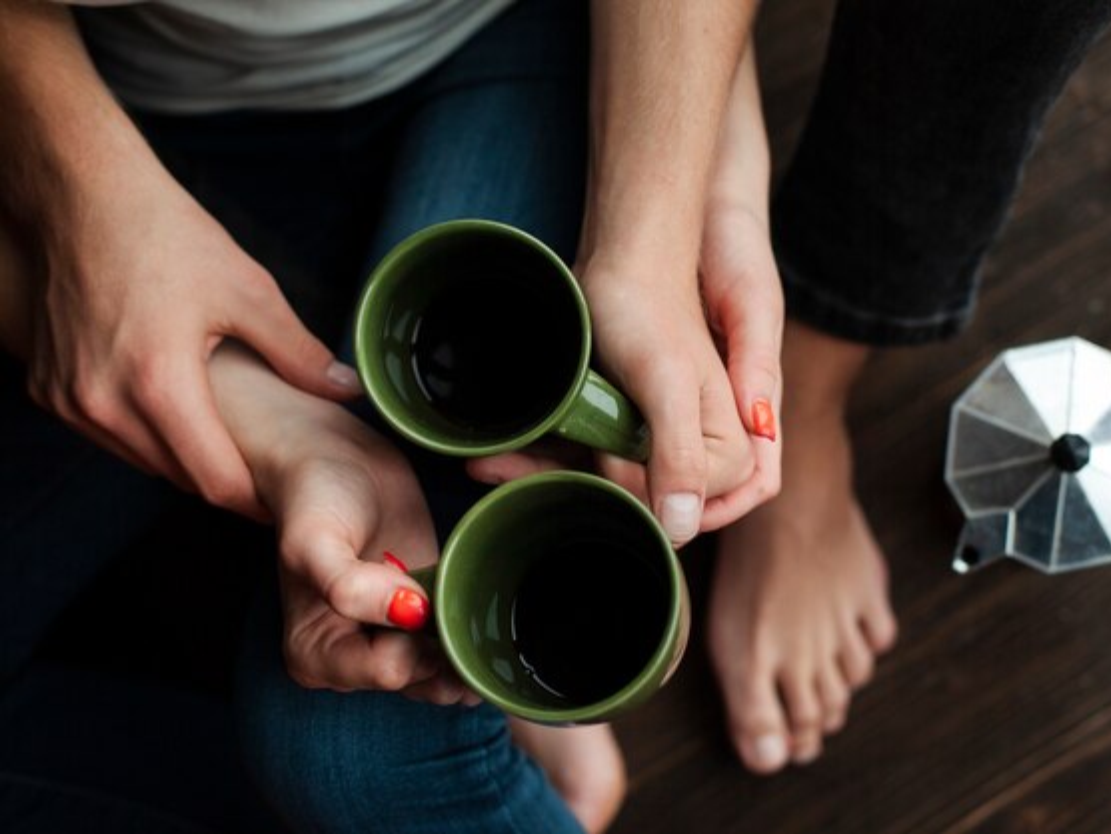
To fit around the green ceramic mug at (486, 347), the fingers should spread 3 inches.
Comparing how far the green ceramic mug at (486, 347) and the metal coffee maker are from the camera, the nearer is the green ceramic mug.
